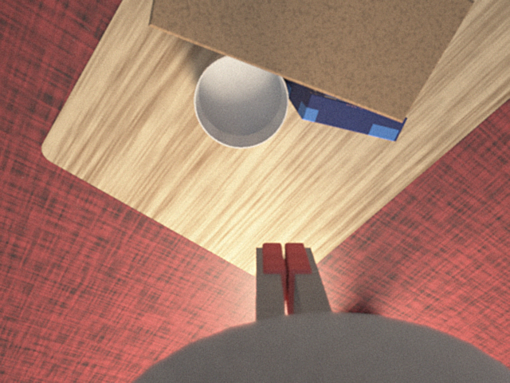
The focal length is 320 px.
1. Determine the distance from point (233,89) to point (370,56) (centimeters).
20 centimeters
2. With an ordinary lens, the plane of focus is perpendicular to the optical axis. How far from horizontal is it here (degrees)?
30°
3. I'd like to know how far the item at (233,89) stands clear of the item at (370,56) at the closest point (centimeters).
1 centimeter
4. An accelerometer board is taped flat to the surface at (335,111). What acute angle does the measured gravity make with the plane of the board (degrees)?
90°
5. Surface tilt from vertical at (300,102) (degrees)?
0°
